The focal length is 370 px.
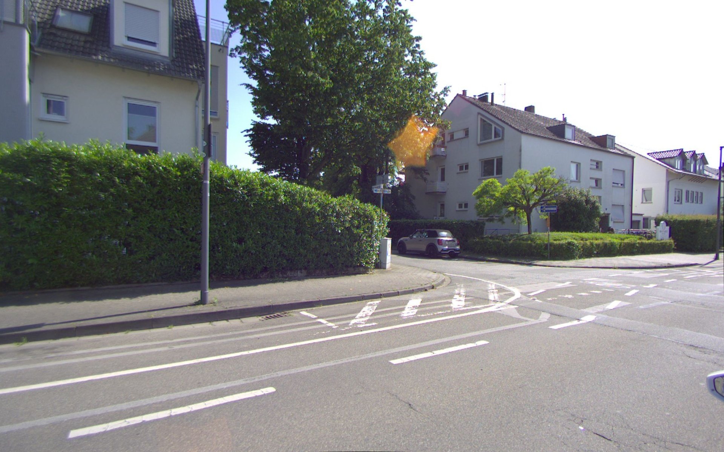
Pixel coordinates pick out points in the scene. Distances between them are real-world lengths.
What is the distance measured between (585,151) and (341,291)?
28591mm

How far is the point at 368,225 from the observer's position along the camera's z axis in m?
11.6

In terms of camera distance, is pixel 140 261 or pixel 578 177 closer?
pixel 140 261

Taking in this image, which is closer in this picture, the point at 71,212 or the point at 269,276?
the point at 71,212

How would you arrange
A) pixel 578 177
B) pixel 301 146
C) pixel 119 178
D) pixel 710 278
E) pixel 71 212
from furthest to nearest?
1. pixel 578 177
2. pixel 301 146
3. pixel 710 278
4. pixel 119 178
5. pixel 71 212

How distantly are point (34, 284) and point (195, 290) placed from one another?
2916 mm

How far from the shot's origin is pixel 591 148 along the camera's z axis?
29.8 m

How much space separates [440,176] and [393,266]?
21.4 meters

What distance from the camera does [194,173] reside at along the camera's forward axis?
27.6 ft

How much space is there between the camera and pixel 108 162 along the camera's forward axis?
25.0ft

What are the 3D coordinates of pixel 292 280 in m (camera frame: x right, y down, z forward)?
(-1.84, 1.24, 9.36)

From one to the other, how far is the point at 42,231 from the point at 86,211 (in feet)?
2.56

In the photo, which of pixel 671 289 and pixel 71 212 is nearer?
pixel 71 212

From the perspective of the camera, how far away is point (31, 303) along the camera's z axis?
6512 mm

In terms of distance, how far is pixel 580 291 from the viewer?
337 inches

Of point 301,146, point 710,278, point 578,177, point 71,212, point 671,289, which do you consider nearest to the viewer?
point 71,212

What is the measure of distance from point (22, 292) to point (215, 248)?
3633 millimetres

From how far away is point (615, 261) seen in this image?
15608mm

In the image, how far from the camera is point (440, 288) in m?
9.18

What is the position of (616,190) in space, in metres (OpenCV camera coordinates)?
(21.70, -3.17, 32.05)

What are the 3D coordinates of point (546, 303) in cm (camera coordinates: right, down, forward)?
(360, 142, 733)

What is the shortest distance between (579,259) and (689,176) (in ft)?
118

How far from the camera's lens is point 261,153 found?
18.5 meters
